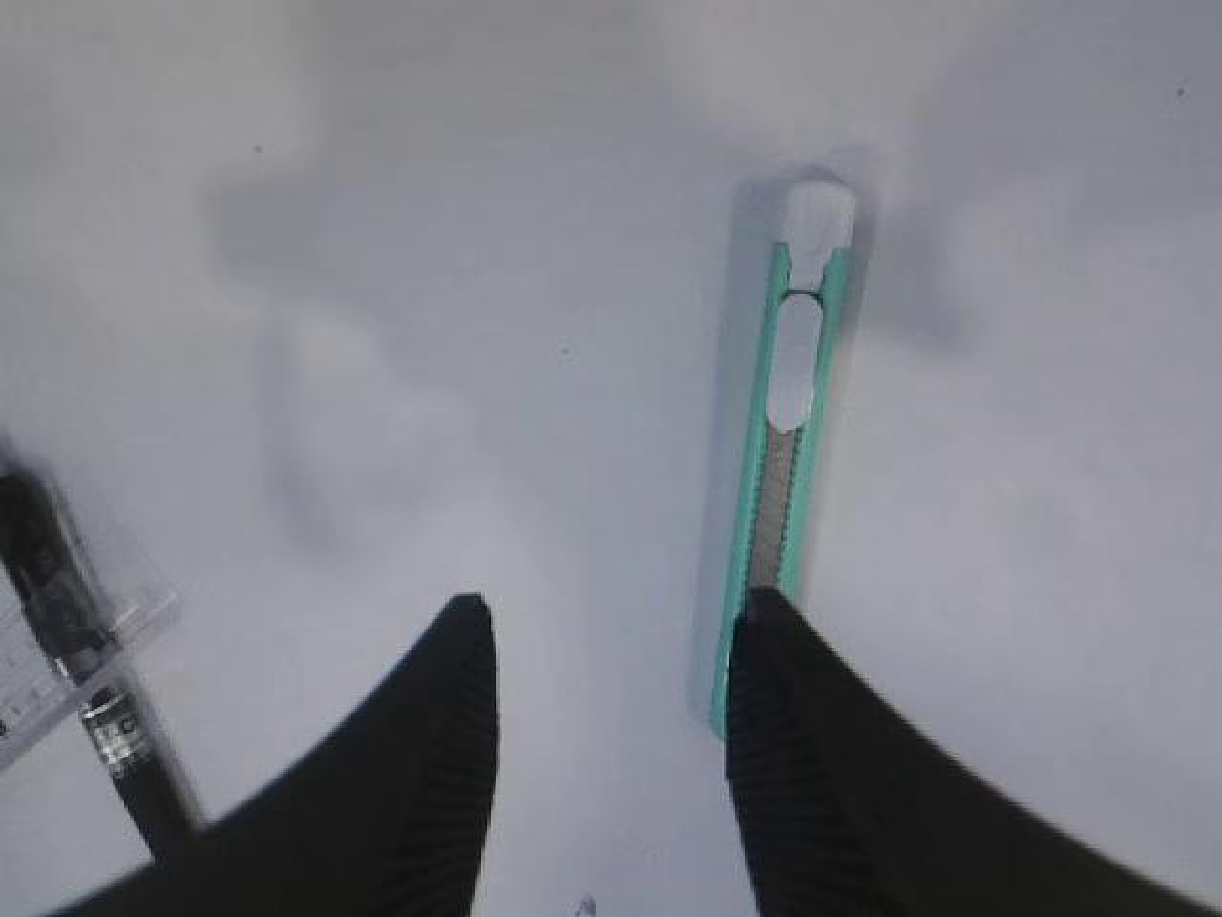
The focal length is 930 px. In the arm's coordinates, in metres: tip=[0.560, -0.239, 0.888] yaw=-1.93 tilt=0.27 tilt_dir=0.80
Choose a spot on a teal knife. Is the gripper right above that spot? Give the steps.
Teal knife: at (787, 453)
Spot straight below the gripper: (700, 410)
Error right in the image: about 0.019 m
Error up in the image: about -0.006 m
Image right, in the arm's axes = (cos(yaw), sin(yaw)) = (cos(-1.93), sin(-1.93)) = (-0.352, -0.936)
Image up, in the arm's axes = (-sin(yaw), cos(yaw)) = (0.936, -0.352)
Move = error right * image right + error up * image up = 0.019 * (-0.352, -0.936) + (-0.006) * (0.936, -0.352) = (-0.012, -0.016) m
Goal = tip + move = (0.560, -0.239) + (-0.012, -0.016) = (0.548, -0.255) m
Length of the move = sqrt((-0.012)^2 + (-0.016)^2) = 0.02000 m
Lined up (within 0.02 m)? 0.02000 >= 0.02, so no
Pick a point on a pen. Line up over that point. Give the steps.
Pen: at (77, 660)
Spot straight below the gripper: (700, 410)
Error right in the image: about -0.158 m
Error up in the image: about -0.073 m
Image right, in the arm's axes = (cos(yaw), sin(yaw)) = (cos(-1.93), sin(-1.93)) = (-0.352, -0.936)
Image up, in the arm's axes = (-sin(yaw), cos(yaw)) = (0.936, -0.352)
Move = error right * image right + error up * image up = -0.158 * (-0.352, -0.936) + (-0.073) * (0.936, -0.352) = (-0.013, 0.174) m
Goal = tip + move = (0.560, -0.239) + (-0.013, 0.174) = (0.547, -0.065) m
Length of the move = sqrt((-0.013)^2 + 0.174^2) = 0.174 m
Lined up before moving (within 0.02 m)? 0.174 >= 0.02, so no
